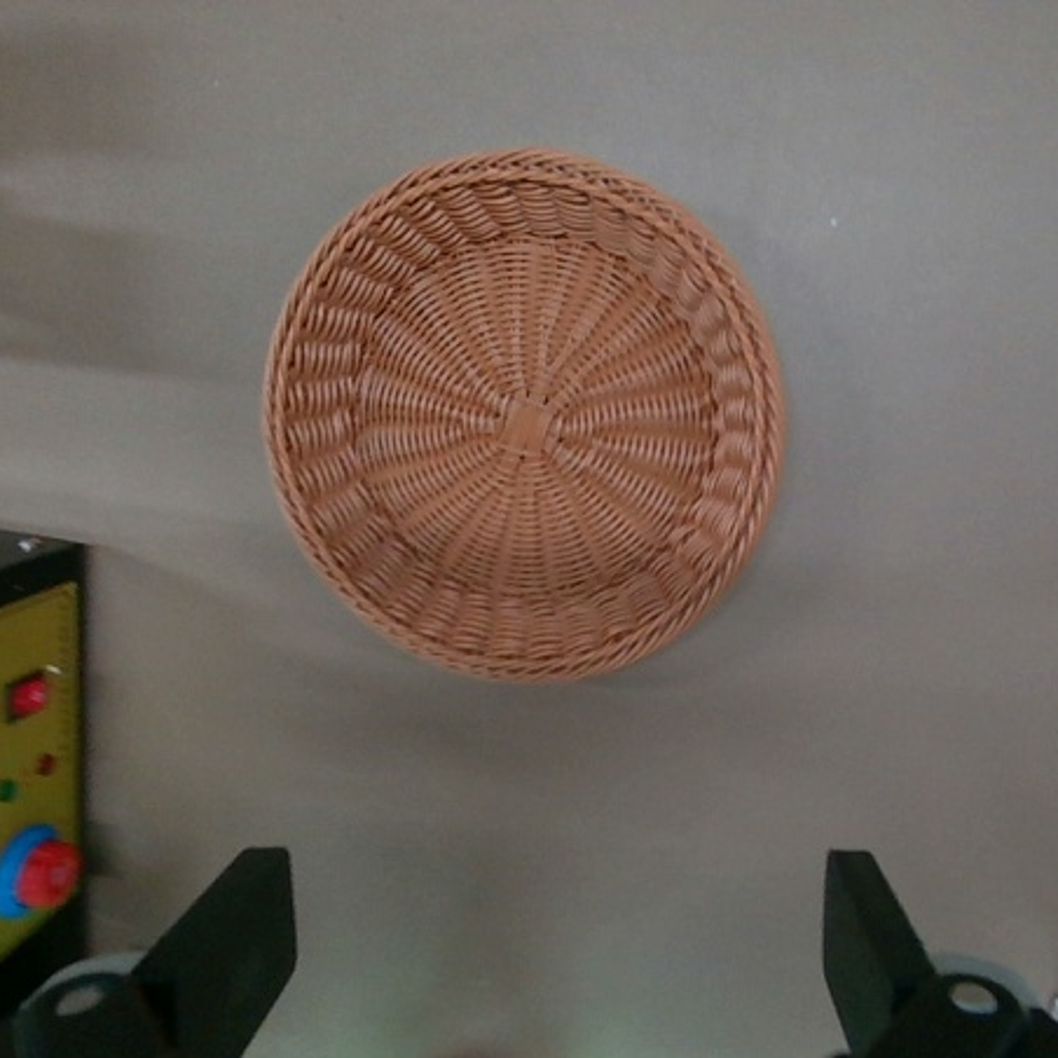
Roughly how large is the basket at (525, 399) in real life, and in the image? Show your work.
Physical size ~ 29.1 cm
Edges: (524, 150), (524, 679)
Size in pixels = 679 - 150 = 529 px
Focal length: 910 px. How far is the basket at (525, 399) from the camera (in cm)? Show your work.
Depth = focal length * physical size / size in pixels = 910 * 29.1 / 529 = 50.1 cm
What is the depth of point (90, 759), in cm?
62.8
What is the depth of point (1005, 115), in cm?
50.3
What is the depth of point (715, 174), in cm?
51.8
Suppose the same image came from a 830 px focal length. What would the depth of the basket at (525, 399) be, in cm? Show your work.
Depth = focal length * physical size / size in pixels = 830 * 29.1 / 529 = 45.7 cm
